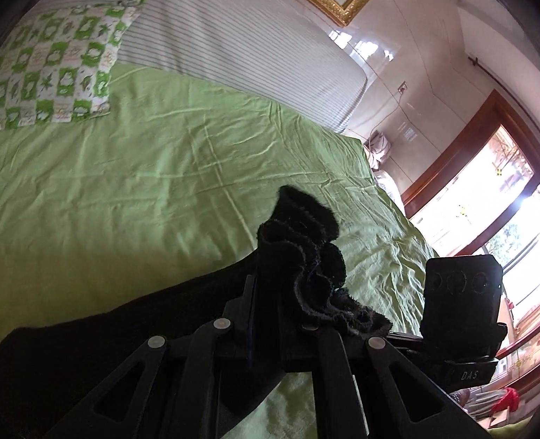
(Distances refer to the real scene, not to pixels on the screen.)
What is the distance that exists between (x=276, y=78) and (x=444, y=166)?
1.741 metres

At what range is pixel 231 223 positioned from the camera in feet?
0.858

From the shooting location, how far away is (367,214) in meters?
0.448

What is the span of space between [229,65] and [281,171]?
26.2 centimetres

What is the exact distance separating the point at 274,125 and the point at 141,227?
36.8cm

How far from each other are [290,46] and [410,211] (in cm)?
193.8

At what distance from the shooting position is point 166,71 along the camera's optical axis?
0.300m

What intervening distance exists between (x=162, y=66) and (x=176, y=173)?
0.242 meters

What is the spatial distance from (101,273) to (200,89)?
0.364 meters

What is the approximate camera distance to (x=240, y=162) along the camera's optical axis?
33.8 centimetres

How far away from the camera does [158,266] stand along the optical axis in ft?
0.604

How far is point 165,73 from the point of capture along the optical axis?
29.8 cm

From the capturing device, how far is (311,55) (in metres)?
0.439

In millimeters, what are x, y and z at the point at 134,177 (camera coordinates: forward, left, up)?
(225, 167, 53)

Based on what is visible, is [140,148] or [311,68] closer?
[140,148]

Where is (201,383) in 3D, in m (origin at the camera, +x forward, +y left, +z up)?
(0.047, 0.020, -0.047)

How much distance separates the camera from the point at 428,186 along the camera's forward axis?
1559 millimetres

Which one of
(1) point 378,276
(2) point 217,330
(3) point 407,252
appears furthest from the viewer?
(3) point 407,252

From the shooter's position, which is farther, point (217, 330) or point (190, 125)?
point (190, 125)

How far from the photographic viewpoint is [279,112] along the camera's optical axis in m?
0.478

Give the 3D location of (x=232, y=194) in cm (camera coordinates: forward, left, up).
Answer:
(29.2, 5.1, 3.4)

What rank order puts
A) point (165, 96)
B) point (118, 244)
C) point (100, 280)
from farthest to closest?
1. point (165, 96)
2. point (118, 244)
3. point (100, 280)

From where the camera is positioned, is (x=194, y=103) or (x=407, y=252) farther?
(x=407, y=252)
